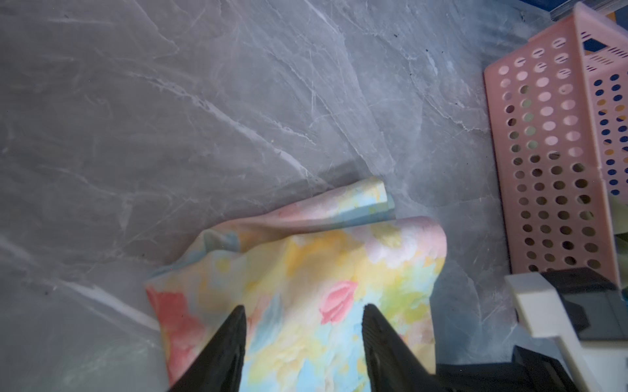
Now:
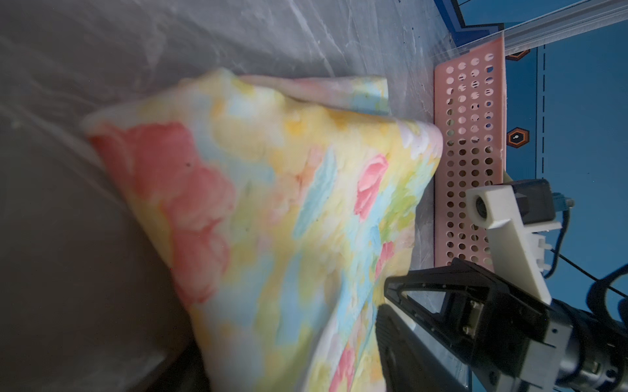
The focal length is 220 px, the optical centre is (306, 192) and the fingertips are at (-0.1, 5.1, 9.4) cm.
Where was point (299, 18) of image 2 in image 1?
[247, 132]
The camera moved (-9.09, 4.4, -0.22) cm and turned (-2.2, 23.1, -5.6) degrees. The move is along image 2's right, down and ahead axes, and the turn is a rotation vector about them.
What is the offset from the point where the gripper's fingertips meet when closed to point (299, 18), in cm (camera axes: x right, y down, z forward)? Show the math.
Same point in image 1: (247, 132)
Lens distortion: small
Without the rotation = (247, 132) rotated by (2.2, -23.1, 5.6) degrees = (141, 96)
Disparity in x = 141 - 299 = -158 px
Pixels from centre = 141 - 306 = -165 px
Depth = (focal length · move right - pixels from centre · move ahead) / disparity = (220 · (-9.09) - (-165) · (-0.22)) / (-158) = (-1999.8 - 36.3) / (-158) = -2036.1 / (-158) = 12.9 cm
Right of the camera ≈ -0.4 cm
Down from the camera ≈ -9.6 cm
From the fingertips = (right, down, depth) - fingertips = (-0.4, -9.6, 12.9) - (-0.1, 5.1, 9.4) = (-0.3, -14.7, 3.5) cm
If I closed now, would that point be between the fingertips? no
